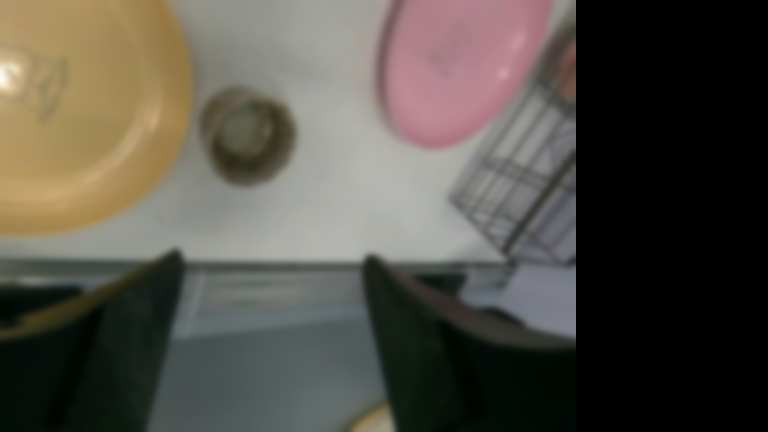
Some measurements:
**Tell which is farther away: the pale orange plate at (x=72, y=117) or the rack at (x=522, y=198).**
The rack lies farther out.

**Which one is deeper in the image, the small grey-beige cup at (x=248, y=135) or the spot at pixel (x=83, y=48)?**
The small grey-beige cup at (x=248, y=135) is further away.

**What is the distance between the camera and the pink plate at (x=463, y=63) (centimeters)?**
Looks like 36.6 cm.

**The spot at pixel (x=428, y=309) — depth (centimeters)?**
I'd say 8.7 cm.

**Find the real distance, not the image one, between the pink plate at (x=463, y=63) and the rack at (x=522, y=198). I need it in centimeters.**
Looks like 32.7 cm.

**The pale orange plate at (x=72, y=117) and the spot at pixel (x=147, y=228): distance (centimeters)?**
My estimate is 10.8 cm.

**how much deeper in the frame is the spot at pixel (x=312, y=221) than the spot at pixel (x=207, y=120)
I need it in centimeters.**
Something like 13.6 cm.

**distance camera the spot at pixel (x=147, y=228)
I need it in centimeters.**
The camera is 30.6 cm from the spot at pixel (x=147, y=228).

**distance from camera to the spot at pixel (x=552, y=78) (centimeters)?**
41.0 cm, roughly.

